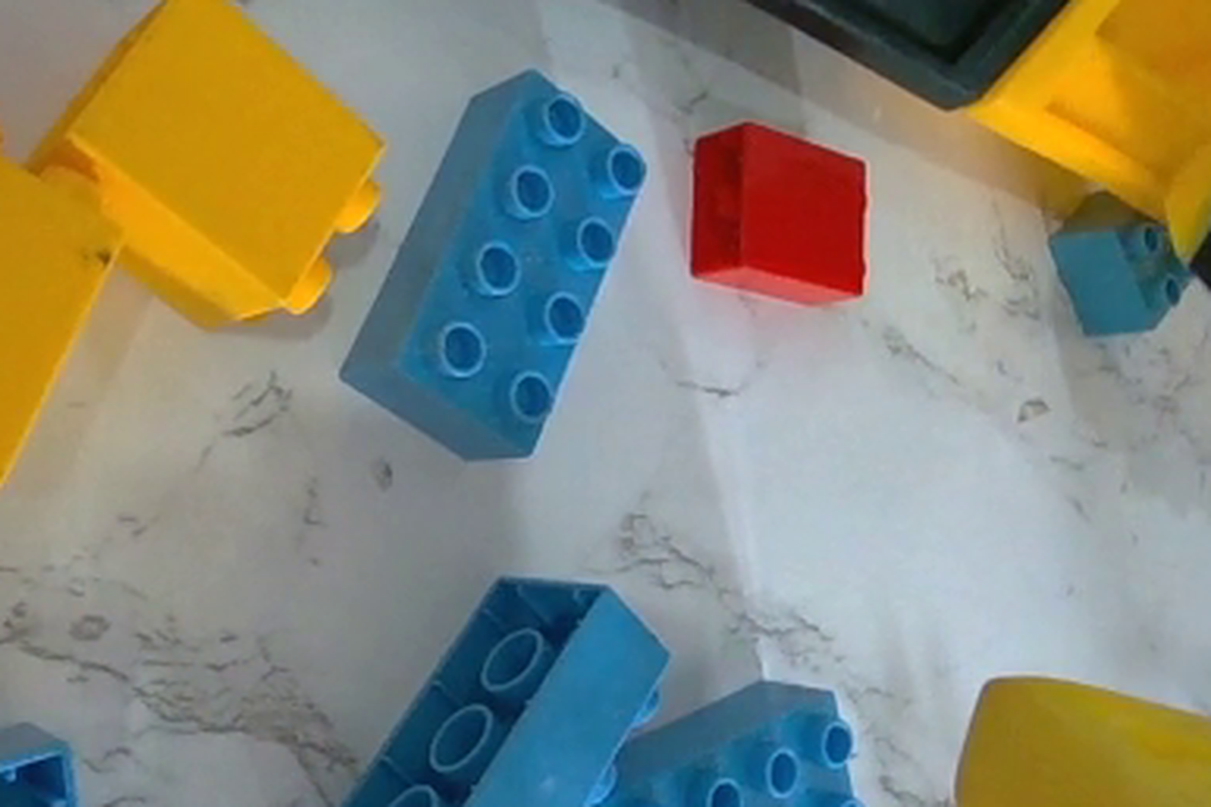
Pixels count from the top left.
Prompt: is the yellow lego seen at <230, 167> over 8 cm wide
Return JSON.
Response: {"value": false}

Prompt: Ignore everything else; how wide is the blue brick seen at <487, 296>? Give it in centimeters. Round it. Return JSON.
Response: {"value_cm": 3}

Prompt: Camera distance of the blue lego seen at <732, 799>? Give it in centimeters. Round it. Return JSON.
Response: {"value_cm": 23}

